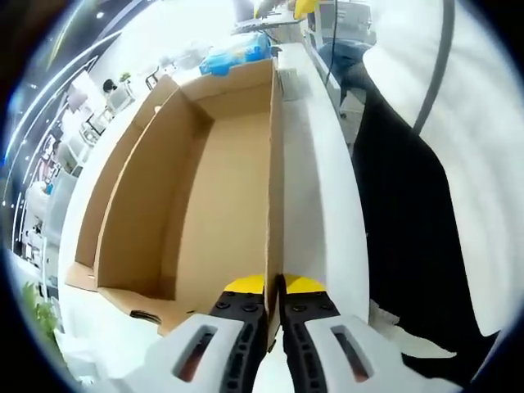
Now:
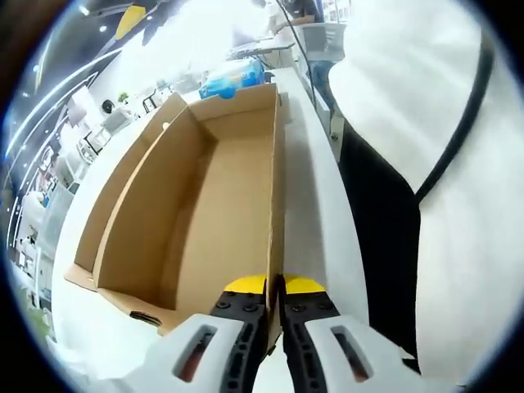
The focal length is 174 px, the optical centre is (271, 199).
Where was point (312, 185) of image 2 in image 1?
[318, 171]
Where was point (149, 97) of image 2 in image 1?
[152, 75]
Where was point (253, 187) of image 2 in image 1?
[254, 170]
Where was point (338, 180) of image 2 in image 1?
[347, 168]
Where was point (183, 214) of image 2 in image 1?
[180, 199]
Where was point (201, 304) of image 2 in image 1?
[200, 296]
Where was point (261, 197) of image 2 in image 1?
[262, 183]
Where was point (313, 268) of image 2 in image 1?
[315, 265]
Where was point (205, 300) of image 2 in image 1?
[204, 292]
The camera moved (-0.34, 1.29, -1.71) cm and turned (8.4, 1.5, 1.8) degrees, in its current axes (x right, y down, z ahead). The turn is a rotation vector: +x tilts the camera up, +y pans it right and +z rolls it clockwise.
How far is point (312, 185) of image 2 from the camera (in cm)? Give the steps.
Same point in image 1: (318, 171)
Lens distortion: small
Corrected for the turn = (318, 171) rotated by (-8.4, -1.5, -1.8) degrees = (312, 195)
Shift in y = 195 - 185 = 10 px
Pixels from centre = 195 - 199 = -4 px
Depth = (focal length * move down - pixels from centre * move ahead) / shift = (174 * 1.29 - (-4) * (-1.71)) / 10 = (224.46 - 6.84) / 10 = 217.62 / 10 = 21.8 cm
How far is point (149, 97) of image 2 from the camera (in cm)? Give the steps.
Same point in image 1: (152, 75)
Lens distortion: too large to triangulate
Depth by eye: about 236.6 cm
